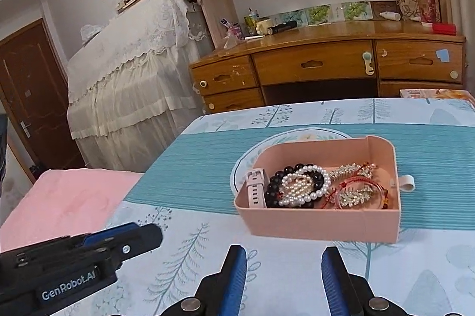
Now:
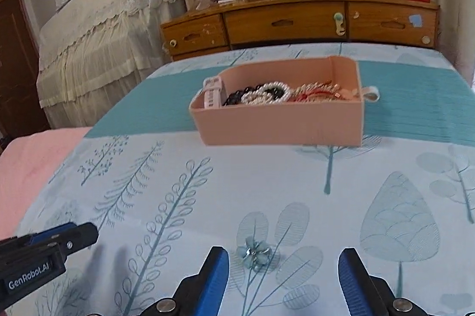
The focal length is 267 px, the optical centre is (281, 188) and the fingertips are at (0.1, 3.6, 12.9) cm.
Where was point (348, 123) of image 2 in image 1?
[386, 224]
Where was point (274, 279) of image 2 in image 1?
out of view
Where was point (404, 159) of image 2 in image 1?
[435, 254]
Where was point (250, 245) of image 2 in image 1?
out of view
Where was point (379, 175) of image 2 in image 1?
[411, 275]
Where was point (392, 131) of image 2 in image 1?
[426, 221]
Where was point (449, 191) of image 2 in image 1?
[472, 288]
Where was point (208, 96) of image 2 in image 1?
[252, 191]
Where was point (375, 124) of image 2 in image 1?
[410, 213]
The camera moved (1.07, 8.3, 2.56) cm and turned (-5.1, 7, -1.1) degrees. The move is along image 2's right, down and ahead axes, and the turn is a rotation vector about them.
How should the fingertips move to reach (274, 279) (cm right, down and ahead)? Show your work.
In image 1: out of view, so can't triangulate
Depth by eye ≈ 18.8 cm
Right of the camera ≈ -0.5 cm
Down from the camera ≈ 6.7 cm
Offset = (right, down, depth) - fingertips = (-0.5, 6.7, 18.8) - (0.1, 3.6, 12.9) = (-0.6, 3.1, 5.9) cm
Would the fingertips close on that exact spot? no
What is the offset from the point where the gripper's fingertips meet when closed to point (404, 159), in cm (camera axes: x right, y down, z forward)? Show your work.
In image 1: (435, 254)
Lens distortion: too large to triangulate
Depth by eye ≈ 25.0 cm
Right of the camera ≈ 12.6 cm
Down from the camera ≈ -3.0 cm
Offset = (right, down, depth) - fingertips = (12.6, -3.0, 25.0) - (0.1, 3.6, 12.9) = (12.5, -6.6, 12.1) cm
Would the fingertips close on that exact spot? no
